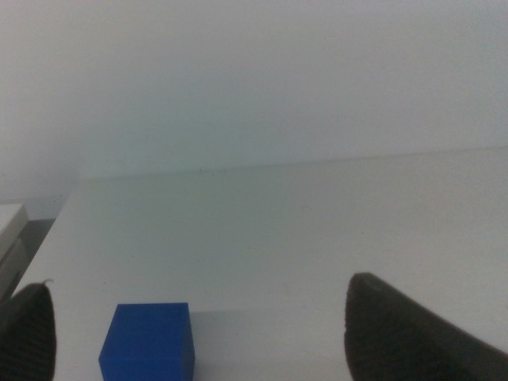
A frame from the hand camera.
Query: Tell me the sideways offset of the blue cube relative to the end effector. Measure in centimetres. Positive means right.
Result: -3
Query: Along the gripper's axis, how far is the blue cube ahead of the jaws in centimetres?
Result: 14
